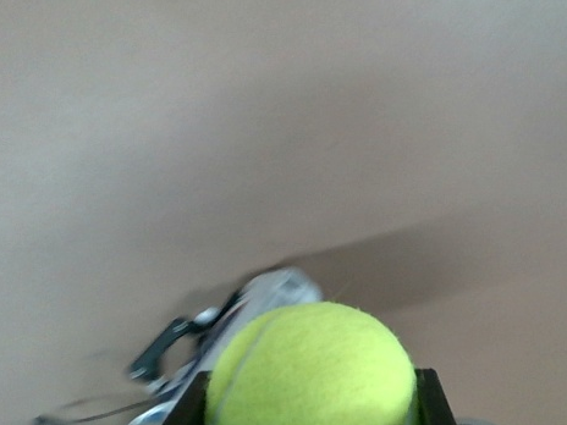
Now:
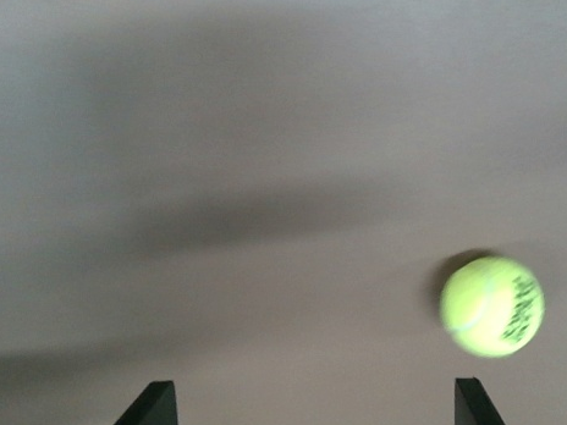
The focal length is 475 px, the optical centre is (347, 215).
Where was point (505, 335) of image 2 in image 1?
out of view
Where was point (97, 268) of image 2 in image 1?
[516, 162]
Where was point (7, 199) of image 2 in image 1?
[451, 108]
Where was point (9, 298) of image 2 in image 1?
[438, 202]
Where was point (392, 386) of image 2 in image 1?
out of view
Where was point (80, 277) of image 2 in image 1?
[500, 174]
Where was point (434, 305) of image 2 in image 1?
out of view
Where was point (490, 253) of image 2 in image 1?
out of view
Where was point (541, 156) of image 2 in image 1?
out of view
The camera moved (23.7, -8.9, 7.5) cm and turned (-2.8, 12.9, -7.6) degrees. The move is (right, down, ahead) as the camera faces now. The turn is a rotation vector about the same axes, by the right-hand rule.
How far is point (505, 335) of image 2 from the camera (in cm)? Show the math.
In image 1: out of view, so can't triangulate
Estimated depth ≈ 31.2 cm
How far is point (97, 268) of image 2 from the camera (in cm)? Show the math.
In image 1: (516, 162)
Lens distortion: small
Corrected for the turn = (516, 162) rotated by (2.8, -12.9, 7.6) degrees = (410, 157)
Disparity in x = 410 - 97 = 313 px
Pixels from centre = 410 - 347 = 63 px
Depth = (focal length * move right - pixels from centre * move ahead) / disparity = (475 * 23.7 - 63 * 7.5) / 313 = (11257.5 - 472.5) / 313 = 10785 / 313 = 34.5 cm
